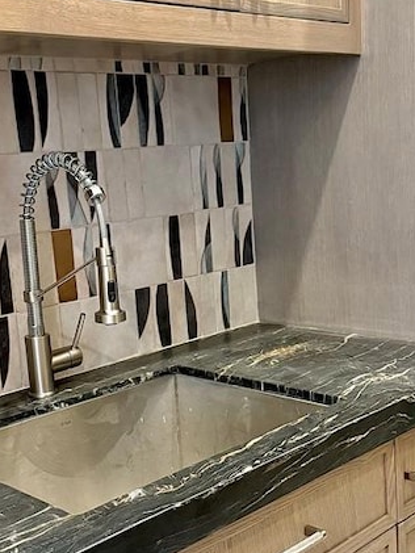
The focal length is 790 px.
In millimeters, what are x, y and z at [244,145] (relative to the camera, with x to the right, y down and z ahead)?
(84, -296, 1823)

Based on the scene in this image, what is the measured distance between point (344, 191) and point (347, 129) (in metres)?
0.12

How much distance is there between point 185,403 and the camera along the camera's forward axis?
153cm

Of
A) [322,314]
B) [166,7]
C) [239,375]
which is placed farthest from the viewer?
[322,314]

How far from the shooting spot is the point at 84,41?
1174 millimetres

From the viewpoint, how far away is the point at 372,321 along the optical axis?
5.47ft

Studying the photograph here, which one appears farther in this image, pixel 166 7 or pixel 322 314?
pixel 322 314

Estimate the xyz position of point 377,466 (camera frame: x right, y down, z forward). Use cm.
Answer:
(27, 30, 125)

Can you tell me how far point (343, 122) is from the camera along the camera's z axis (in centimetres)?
165

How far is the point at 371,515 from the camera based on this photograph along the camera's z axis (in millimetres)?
1253

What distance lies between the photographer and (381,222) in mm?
1621

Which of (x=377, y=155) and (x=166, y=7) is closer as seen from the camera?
(x=166, y=7)

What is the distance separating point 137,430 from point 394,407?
51 cm

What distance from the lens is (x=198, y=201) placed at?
5.67ft

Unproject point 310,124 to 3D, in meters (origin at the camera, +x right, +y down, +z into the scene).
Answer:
(0.22, -0.32, 1.70)

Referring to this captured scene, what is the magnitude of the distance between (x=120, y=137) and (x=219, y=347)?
48 cm

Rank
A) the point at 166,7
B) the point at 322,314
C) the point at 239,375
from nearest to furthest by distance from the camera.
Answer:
the point at 166,7
the point at 239,375
the point at 322,314

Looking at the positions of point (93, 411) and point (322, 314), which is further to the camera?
point (322, 314)

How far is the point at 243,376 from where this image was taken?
144 centimetres

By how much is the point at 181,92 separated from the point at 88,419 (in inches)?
27.9

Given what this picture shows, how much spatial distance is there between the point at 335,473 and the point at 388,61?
2.71 ft

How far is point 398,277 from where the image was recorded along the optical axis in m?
1.61

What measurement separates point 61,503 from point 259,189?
2.84 ft
